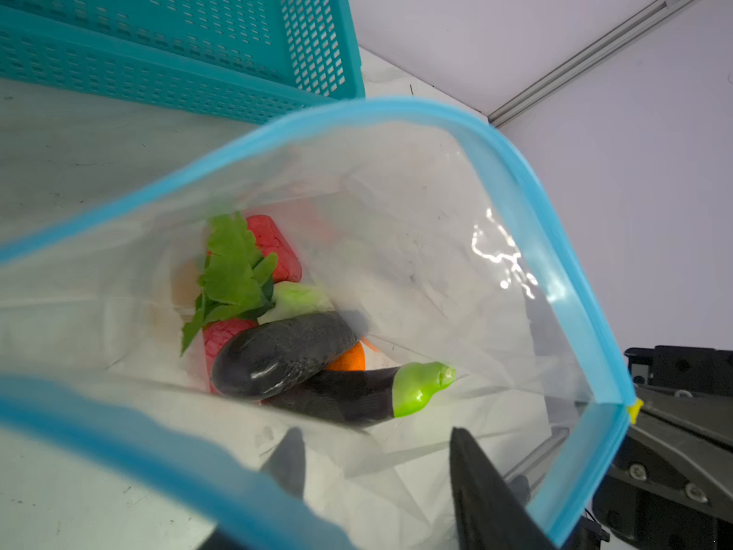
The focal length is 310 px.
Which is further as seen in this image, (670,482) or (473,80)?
(473,80)

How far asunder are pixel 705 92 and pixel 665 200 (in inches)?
6.83

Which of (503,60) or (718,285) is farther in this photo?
(503,60)

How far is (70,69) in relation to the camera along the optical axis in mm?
248

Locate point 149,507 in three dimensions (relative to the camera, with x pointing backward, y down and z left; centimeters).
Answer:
(-26.1, 17.6, 17.5)

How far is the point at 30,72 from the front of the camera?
24.8 cm

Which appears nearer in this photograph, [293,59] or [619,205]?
[293,59]

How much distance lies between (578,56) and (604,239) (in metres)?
0.366

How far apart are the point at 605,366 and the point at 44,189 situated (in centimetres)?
39.5

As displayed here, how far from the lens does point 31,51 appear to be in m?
0.225

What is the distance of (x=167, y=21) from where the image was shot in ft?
1.112

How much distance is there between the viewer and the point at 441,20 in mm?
521

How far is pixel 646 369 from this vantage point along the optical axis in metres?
0.180

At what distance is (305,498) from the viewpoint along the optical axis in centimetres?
31.8

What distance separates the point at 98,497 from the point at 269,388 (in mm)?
193

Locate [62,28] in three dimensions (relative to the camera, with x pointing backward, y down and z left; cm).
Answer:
(-20.1, -14.5, 18.9)

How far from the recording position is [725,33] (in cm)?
47.8
